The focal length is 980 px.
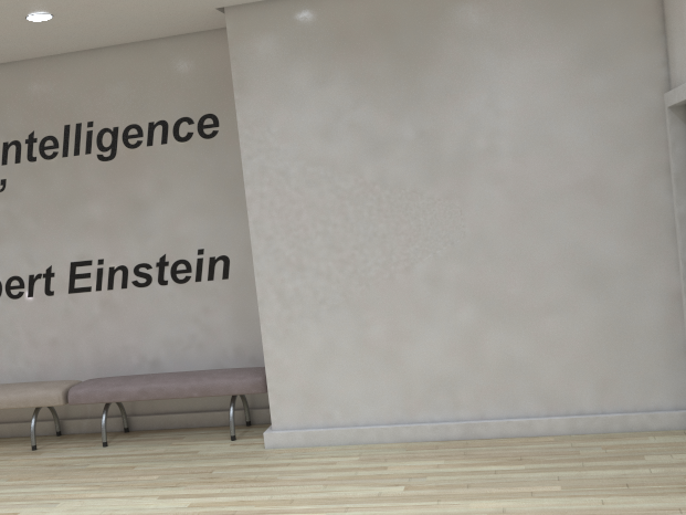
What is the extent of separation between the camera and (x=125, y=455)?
802cm

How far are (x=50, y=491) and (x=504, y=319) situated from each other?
363cm

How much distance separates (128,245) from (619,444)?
14.8 feet

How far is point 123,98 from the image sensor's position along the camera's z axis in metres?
8.72

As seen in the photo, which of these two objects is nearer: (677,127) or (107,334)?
(677,127)

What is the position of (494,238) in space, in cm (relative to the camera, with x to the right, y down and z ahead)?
(112, -14, 743)

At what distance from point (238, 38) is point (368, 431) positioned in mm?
3234

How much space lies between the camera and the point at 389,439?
7.63 metres

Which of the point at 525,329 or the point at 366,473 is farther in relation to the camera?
the point at 525,329

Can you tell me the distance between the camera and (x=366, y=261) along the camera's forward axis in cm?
761

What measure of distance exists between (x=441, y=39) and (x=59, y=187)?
382 cm

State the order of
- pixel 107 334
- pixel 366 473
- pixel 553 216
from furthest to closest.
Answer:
1. pixel 107 334
2. pixel 553 216
3. pixel 366 473

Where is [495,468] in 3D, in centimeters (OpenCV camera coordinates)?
(103, 143, 674)

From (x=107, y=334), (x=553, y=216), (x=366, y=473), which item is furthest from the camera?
(x=107, y=334)

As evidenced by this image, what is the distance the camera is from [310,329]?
7729mm

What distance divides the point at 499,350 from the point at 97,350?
3760 millimetres

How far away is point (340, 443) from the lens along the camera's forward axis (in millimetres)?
7703

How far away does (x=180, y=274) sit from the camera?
28.8ft

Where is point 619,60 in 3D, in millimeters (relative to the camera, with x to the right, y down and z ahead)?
(1966, -1411, 7168)

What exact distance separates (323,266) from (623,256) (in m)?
2.22

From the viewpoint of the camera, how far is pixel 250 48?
7616 millimetres

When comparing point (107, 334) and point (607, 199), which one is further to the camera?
point (107, 334)

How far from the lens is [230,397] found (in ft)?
28.8
